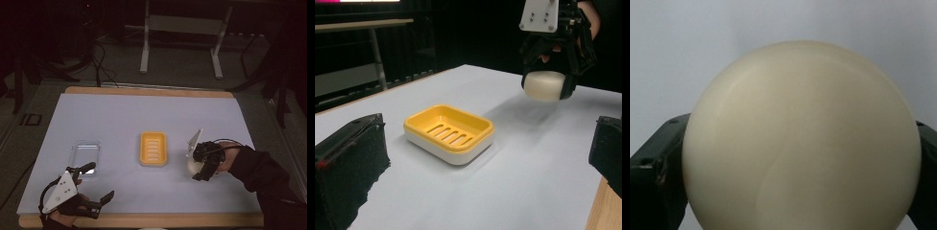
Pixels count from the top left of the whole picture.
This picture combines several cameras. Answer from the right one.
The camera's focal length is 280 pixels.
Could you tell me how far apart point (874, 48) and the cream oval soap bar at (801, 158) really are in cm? 12.4
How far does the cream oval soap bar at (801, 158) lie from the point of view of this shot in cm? 6.5
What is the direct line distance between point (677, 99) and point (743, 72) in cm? 11.2
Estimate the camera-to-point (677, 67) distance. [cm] 16.2
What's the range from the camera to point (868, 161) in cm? 6.7
